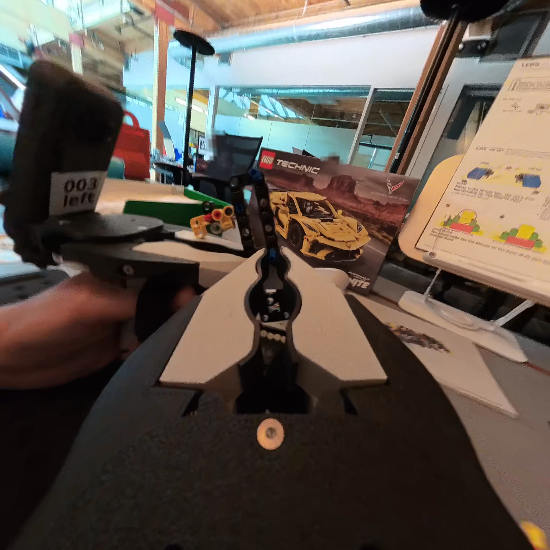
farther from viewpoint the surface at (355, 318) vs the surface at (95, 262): The surface at (95, 262)
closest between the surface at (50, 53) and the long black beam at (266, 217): The long black beam at (266, 217)
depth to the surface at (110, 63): 4.82 m
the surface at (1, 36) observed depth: 3.77 m
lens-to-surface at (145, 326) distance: 0.14 m
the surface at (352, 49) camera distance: 3.45 m
